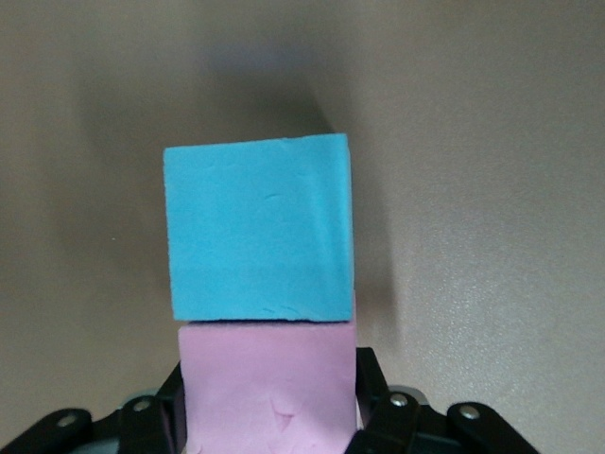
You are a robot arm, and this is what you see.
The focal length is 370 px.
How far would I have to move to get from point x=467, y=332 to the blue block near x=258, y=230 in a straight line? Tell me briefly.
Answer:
Around 11.3 cm.
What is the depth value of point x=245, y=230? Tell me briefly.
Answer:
Depth: 11.7 cm.
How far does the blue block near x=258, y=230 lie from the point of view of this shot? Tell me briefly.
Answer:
Somewhere near 11.6 cm.
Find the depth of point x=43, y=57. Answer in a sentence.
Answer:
That's 18.9 cm.
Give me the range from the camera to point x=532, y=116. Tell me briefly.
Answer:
Roughly 15.8 cm from the viewpoint.
